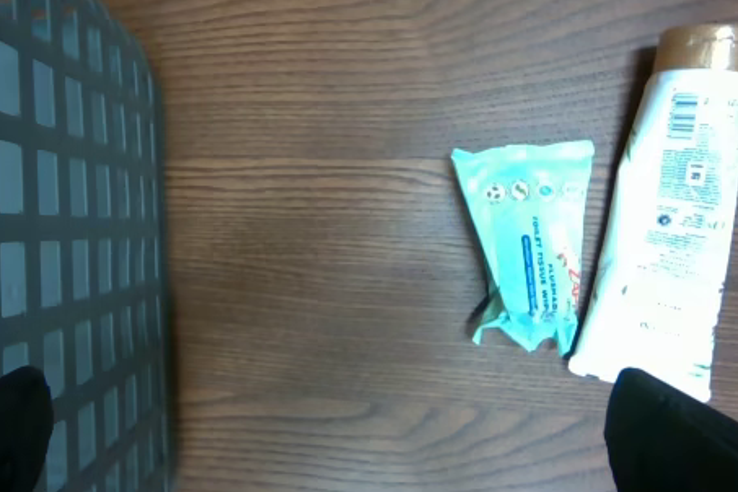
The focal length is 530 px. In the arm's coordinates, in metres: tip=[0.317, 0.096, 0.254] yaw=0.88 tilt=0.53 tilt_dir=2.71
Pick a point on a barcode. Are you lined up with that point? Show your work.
Barcode: at (685, 101)
Going straight down, the gripper lands at: (376, 284)
Gap right in the image: about 0.174 m
Gap up in the image: about 0.109 m
Image right, in the arm's axes = (cos(yaw), sin(yaw)) = (cos(0.88), sin(0.88)) = (0.637, 0.771)
Image up, in the arm's axes = (-sin(yaw), cos(yaw)) = (-0.771, 0.637)
Move = gap right * image right + gap up * image up = 0.174 * (0.637, 0.771) + 0.109 * (-0.771, 0.637) = (0.027, 0.204) m
New position = tip + move = (0.317, 0.096) + (0.027, 0.204) = (0.344, 0.300) m
Length of the move = sqrt(0.027^2 + 0.204^2) = 0.206 m
Lined up (within 0.02 m)? 0.206 >= 0.02, so no
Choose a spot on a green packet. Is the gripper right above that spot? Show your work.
Green packet: at (522, 181)
Going straight down, the gripper lands at: (376, 284)
Gap right in the image: about 0.087 m
Gap up in the image: about 0.066 m
Image right, in the arm's axes = (cos(yaw), sin(yaw)) = (cos(0.88), sin(0.88)) = (0.637, 0.771)
Image up, in the arm's axes = (-sin(yaw), cos(yaw)) = (-0.771, 0.637)
Move = gap right * image right + gap up * image up = 0.087 * (0.637, 0.771) + 0.066 * (-0.771, 0.637) = (0.005, 0.109) m
New position = tip + move = (0.317, 0.096) + (0.005, 0.109) = (0.322, 0.205) m
Length of the move = sqrt(0.005^2 + 0.109^2) = 0.109 m
Lined up (within 0.02 m)? 0.109 >= 0.02, so no
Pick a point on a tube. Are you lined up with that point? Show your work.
Tube: at (652, 316)
Going straight down, the gripper lands at: (376, 284)
Gap right in the image: about 0.161 m
Gap up in the image: about -0.013 m
Image right, in the arm's axes = (cos(yaw), sin(yaw)) = (cos(0.88), sin(0.88)) = (0.637, 0.771)
Image up, in the arm's axes = (-sin(yaw), cos(yaw)) = (-0.771, 0.637)
Move = gap right * image right + gap up * image up = 0.161 * (0.637, 0.771) + (-0.013) * (-0.771, 0.637) = (0.113, 0.116) m
New position = tip + move = (0.317, 0.096) + (0.113, 0.116) = (0.430, 0.212) m
Length of the move = sqrt(0.113^2 + 0.116^2) = 0.162 m
Lined up (within 0.02 m)? 0.162 >= 0.02, so no
